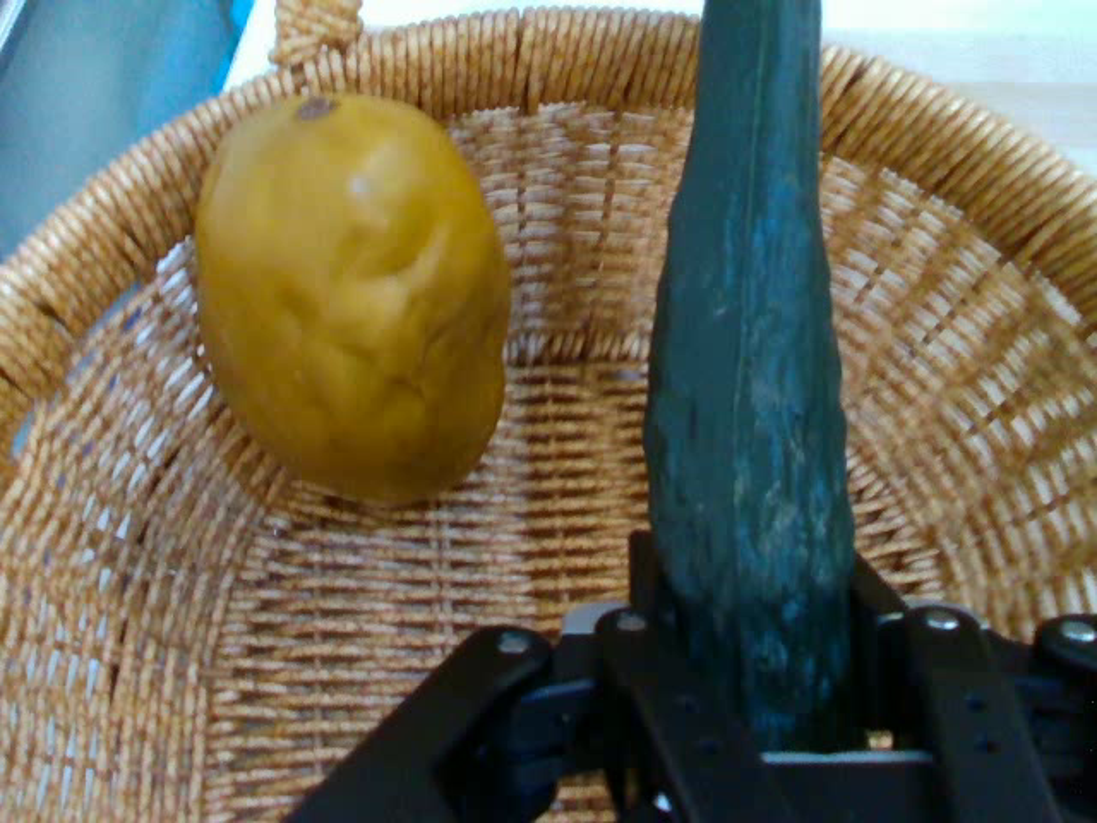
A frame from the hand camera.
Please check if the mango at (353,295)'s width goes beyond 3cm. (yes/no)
Yes

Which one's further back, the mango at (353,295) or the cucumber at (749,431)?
The mango is further.

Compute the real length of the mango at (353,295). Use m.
Estimated 0.087m.

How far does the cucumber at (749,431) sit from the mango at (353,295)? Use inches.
About 3.1in apart.

